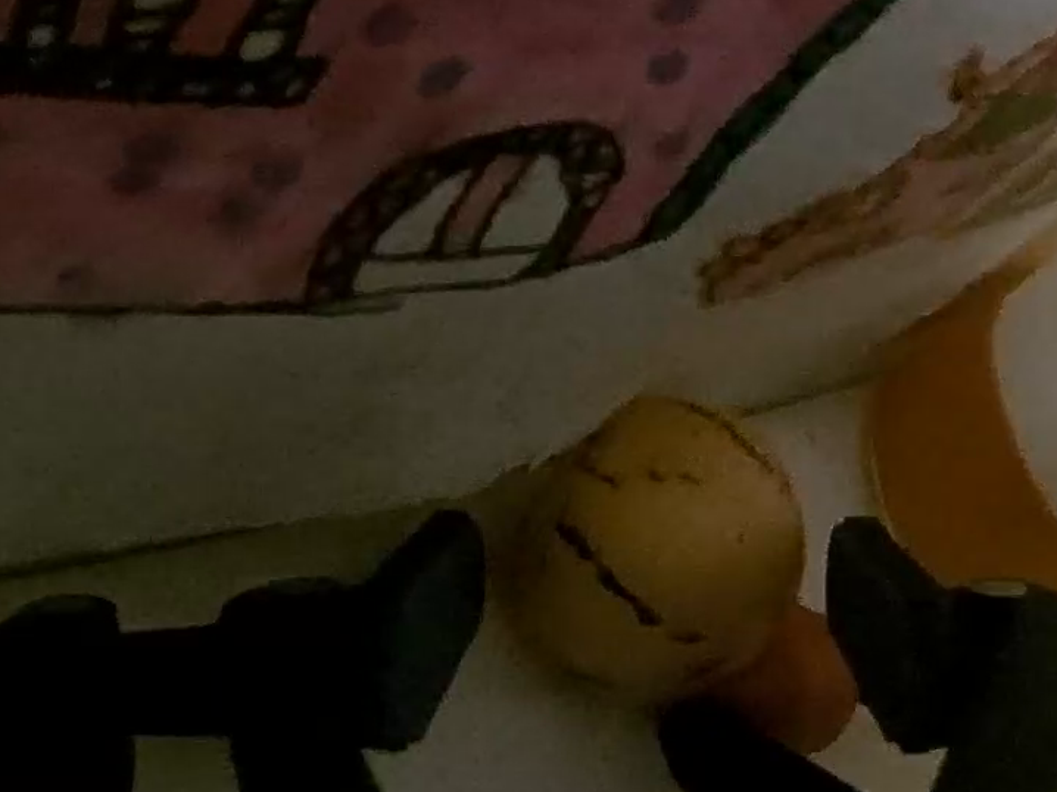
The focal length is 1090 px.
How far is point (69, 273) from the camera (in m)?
0.07
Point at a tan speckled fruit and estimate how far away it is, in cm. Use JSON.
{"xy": [658, 555], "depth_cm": 15.2}
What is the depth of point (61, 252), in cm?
6.9
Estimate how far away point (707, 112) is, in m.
0.09
